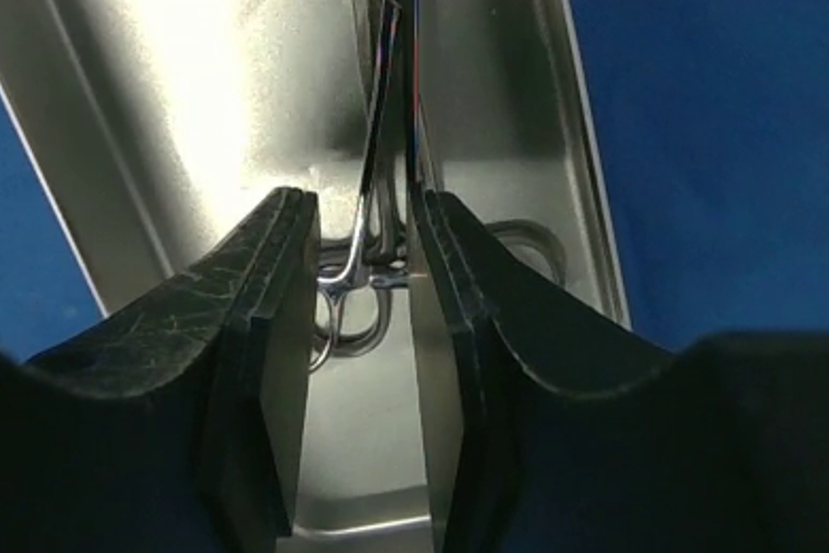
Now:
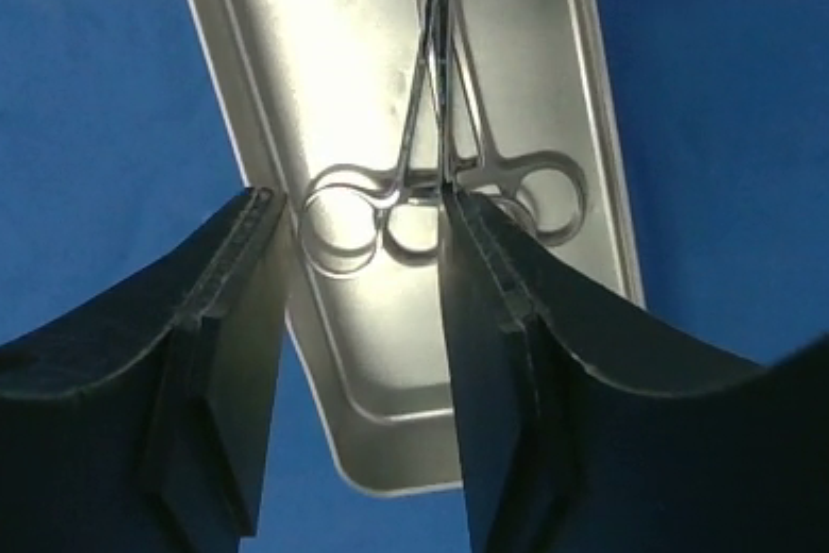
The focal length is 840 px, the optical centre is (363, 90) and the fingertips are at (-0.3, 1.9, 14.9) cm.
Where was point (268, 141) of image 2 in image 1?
[143, 220]
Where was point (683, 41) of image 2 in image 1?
[689, 68]
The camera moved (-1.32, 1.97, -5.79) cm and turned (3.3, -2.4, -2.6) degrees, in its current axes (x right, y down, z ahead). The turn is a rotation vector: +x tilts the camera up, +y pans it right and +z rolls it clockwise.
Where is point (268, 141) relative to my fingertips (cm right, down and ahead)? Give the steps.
Same point in image 1: (143, 220)
Lens distortion: small
With the camera's turn undone = (143, 220) rotated by (-3.3, 2.4, 2.6) degrees = (171, 259)
Shift in y = 259 - 141 = 118 px
Pixels from centre = 259 - 90 = 169 px
Depth = (focal length · move down - pixels from centre · move ahead) / shift = (840 · 1.97 - 169 · (-5.79)) / 118 = (1654.8 - (-978.51)) / 118 = 2633.31 / 118 = 22.3 cm
Right of the camera = (x - centre x) · depth / focal length = (268 - 363) · 22.3 / 840 = -2.5 cm
Down from the camera = (y - centre y) · depth / focal length = (141 - 90) · 22.3 / 840 = 1.4 cm
From the fingertips = (right, down, depth) - fingertips = (-2.5, 1.4, 22.3) - (-0.3, 1.9, 14.9) = (-2.2, -0.5, 7.4) cm
Between the fingers? no
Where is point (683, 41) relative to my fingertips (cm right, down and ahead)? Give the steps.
Same point in image 1: (689, 68)
Lens distortion: small
With the camera's turn undone = (689, 68) rotated by (-3.3, 2.4, 2.6) degrees = (730, 132)
Shift in y = 132 - 41 = 91 px
Pixels from centre = 132 - 90 = 42 px
Depth = (focal length · move down - pixels from centre · move ahead) / shift = (840 · 1.97 - 42 · (-5.79)) / 91 = (1654.8 - (-243.18)) / 91 = 1897.98 / 91 = 20.9 cm
Right of the camera = (x - centre x) · depth / focal length = (683 - 363) · 20.9 / 840 = 8.0 cm
Down from the camera = (y - centre y) · depth / focal length = (41 - 90) · 20.9 / 840 = -1.2 cm
From the fingertips = (right, down, depth) - fingertips = (8.0, -1.2, 20.9) - (-0.3, 1.9, 14.9) = (8.3, -3.1, 6.0) cm
Between the fingers? no
